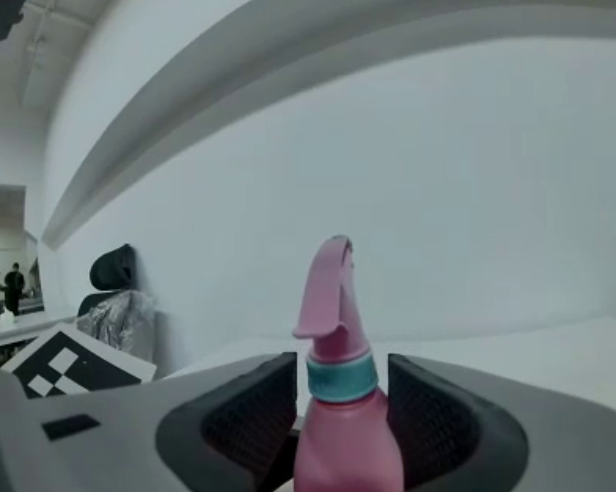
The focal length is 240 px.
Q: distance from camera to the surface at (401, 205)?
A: 404 mm
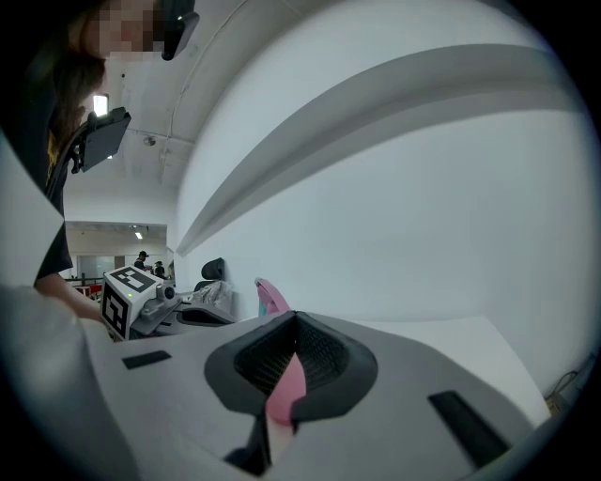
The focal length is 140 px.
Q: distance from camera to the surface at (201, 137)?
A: 1439 mm
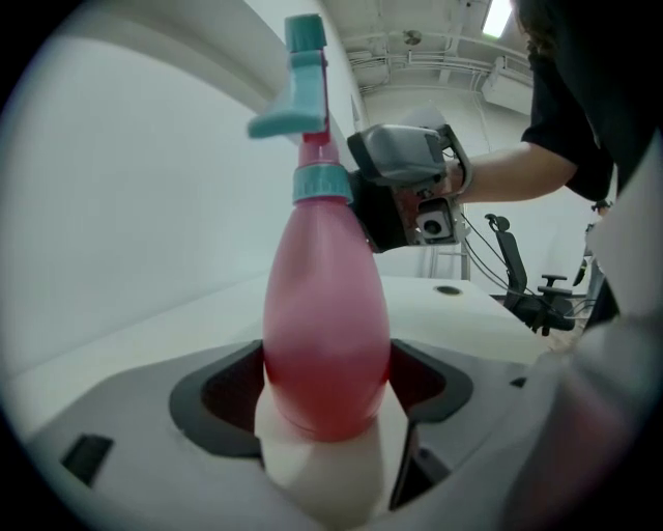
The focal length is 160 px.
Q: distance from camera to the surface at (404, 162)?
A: 61 mm
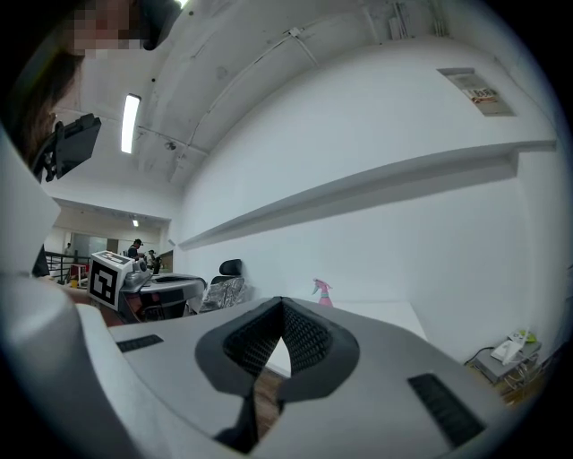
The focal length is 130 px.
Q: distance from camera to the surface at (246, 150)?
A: 1364 mm
